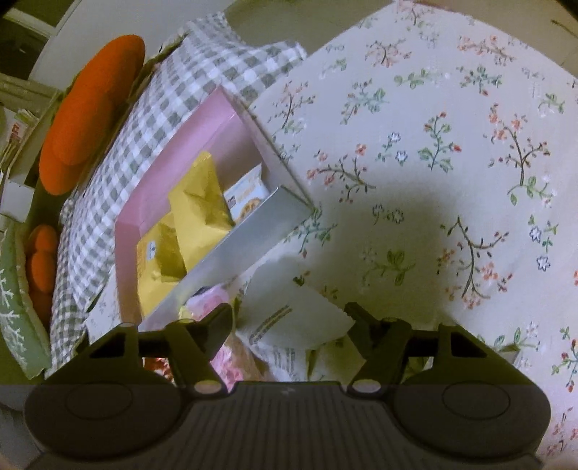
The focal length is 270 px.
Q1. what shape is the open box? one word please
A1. rectangular

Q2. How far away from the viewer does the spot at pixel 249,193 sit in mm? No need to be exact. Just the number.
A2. 219

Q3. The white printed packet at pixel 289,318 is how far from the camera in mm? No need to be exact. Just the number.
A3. 118

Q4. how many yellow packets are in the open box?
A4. there are two yellow packets in the box.

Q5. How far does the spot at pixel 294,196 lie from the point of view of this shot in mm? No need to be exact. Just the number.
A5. 178

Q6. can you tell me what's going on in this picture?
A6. a black gripper is over a shiny silvery packet on a white floral cloth, next to an open box holding yellow packets, with orange and green objects off to the left.

